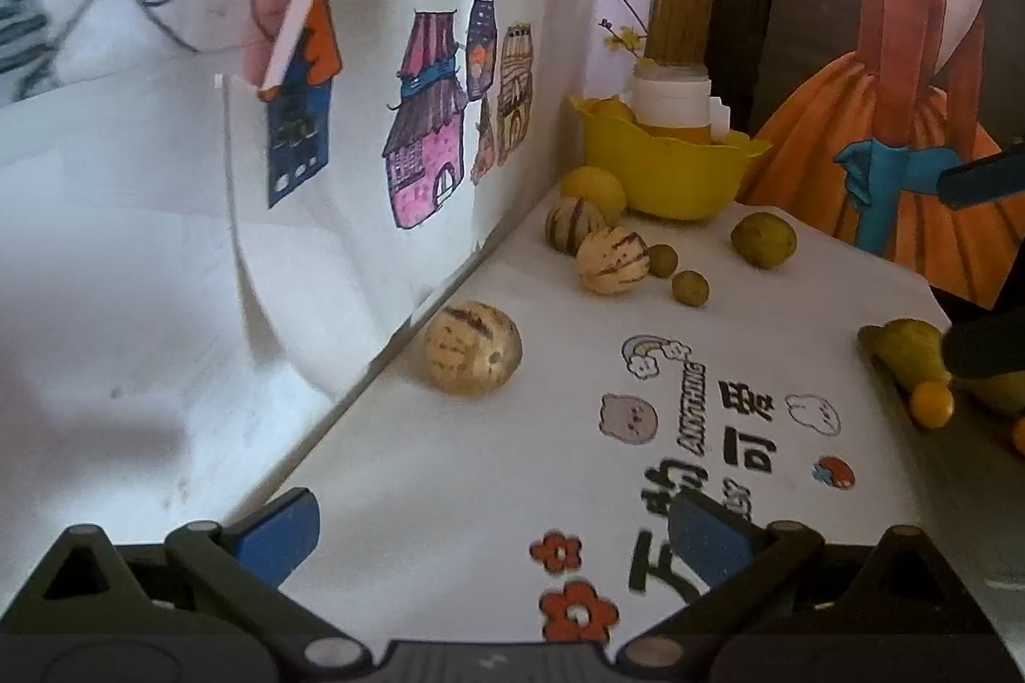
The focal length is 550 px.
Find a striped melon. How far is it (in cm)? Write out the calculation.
Position in the image: (472, 349)
Edge pixels: (422, 348), (521, 348)
Apparent span = 521 − 422 = 99 px
Physical span ≈ 5.0 cm
Distance from the camera = focal length × physical span ÷ apparent span = 550 × 5.0 ÷ 99 = 27.8 cm
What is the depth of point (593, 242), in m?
0.380
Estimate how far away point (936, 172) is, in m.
0.659
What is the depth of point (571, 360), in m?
0.327
